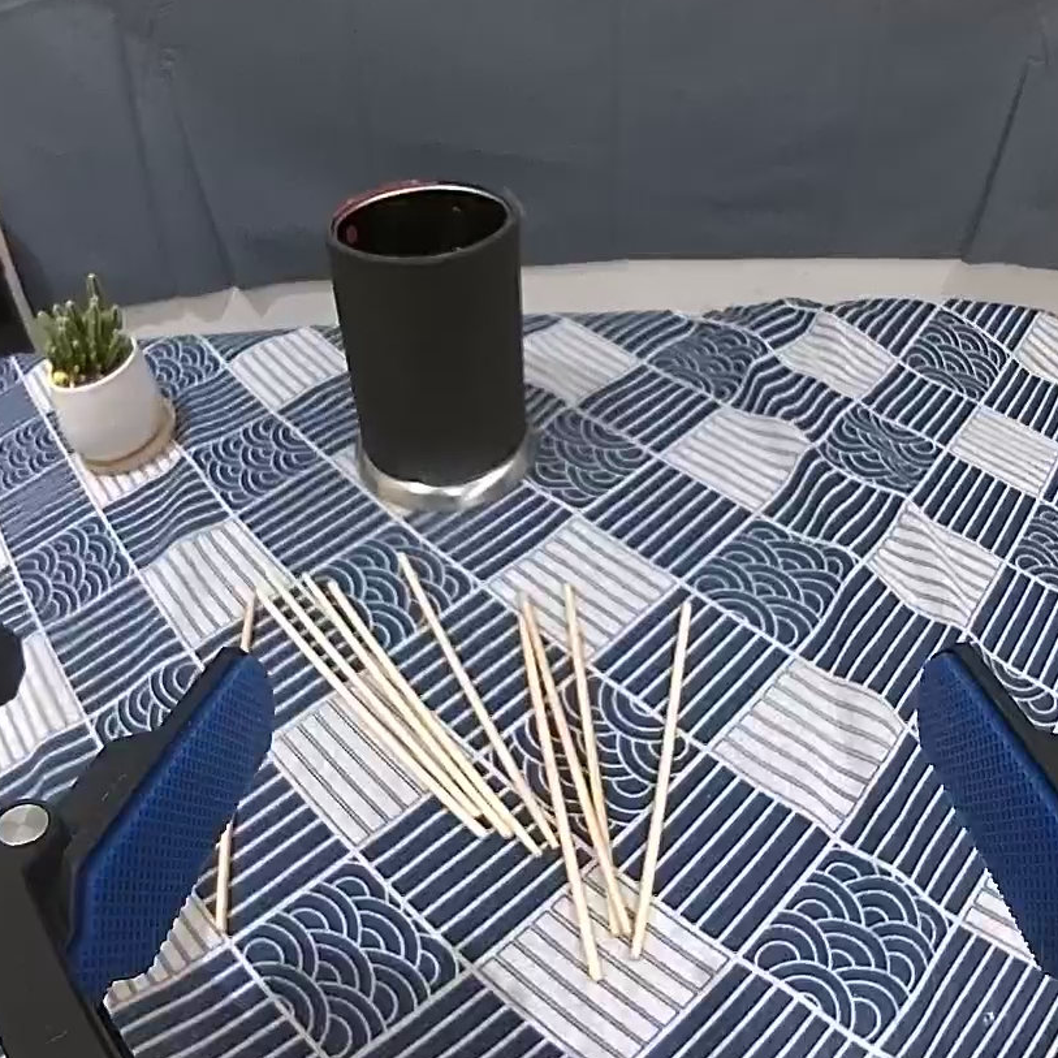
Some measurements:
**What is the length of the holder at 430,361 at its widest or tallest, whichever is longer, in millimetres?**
197 millimetres.

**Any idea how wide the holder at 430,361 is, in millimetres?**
100 millimetres.

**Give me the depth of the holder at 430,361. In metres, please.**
0.416 metres.

